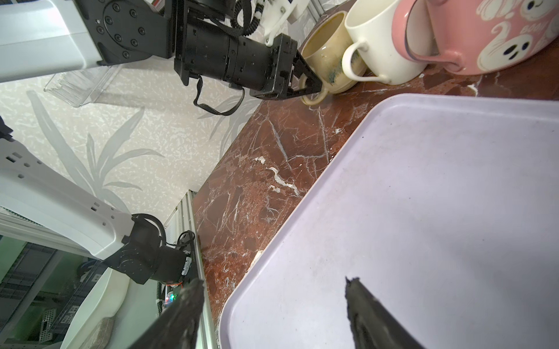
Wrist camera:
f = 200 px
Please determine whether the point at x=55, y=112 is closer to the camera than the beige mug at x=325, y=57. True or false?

false

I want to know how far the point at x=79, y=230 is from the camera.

298 mm

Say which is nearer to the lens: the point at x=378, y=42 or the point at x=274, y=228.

the point at x=378, y=42

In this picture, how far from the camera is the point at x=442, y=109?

213 mm

